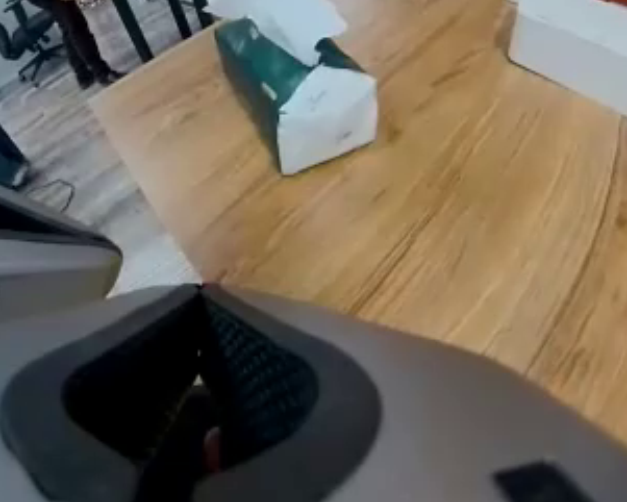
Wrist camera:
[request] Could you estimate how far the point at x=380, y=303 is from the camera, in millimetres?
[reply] It's roughly 219 millimetres from the lens.
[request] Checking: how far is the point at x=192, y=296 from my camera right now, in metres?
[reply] It's 0.104 metres away.
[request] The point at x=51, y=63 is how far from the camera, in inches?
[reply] 70.2 inches from the camera.
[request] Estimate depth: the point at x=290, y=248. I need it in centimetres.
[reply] Close to 23.5 centimetres.
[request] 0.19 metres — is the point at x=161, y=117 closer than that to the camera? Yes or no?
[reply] No
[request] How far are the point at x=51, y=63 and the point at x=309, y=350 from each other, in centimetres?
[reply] Somewhere around 326.5 centimetres.
